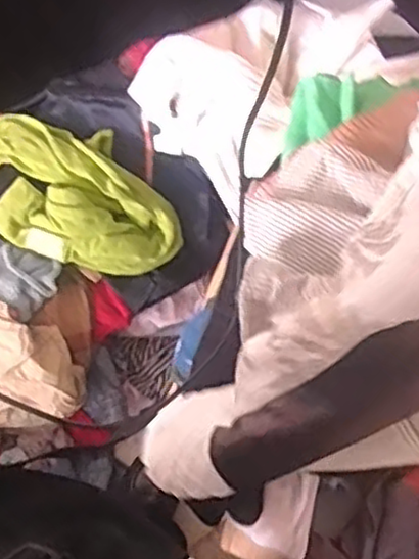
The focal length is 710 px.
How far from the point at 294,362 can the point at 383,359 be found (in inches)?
3.44

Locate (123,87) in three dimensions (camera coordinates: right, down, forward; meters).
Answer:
(-0.147, -0.330, 1.230)

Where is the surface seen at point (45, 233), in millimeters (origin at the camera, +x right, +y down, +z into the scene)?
(-276, -79, 1236)

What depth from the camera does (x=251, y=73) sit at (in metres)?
1.060

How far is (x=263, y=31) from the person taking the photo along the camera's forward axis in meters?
1.060

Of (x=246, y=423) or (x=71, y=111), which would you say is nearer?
(x=246, y=423)

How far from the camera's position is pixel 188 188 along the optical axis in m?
1.282

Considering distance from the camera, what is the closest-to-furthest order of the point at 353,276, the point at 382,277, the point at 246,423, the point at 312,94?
the point at 382,277
the point at 353,276
the point at 246,423
the point at 312,94

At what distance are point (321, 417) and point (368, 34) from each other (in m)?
0.686

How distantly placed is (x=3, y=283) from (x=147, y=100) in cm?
39.5

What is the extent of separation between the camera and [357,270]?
474mm

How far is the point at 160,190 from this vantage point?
129.9cm

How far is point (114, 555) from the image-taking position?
0.394 metres

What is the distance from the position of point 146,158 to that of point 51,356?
0.382m

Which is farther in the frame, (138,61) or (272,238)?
(138,61)

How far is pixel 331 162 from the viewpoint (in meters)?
0.680

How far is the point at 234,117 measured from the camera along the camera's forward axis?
1110mm

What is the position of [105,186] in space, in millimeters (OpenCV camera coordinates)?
(-176, -160, 1239)

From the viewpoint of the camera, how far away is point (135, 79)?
1.210 m

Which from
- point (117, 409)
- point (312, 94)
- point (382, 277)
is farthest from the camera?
point (117, 409)

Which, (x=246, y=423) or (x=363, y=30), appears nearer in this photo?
(x=246, y=423)

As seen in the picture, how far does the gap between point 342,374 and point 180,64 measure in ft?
2.311

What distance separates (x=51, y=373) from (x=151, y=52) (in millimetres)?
562
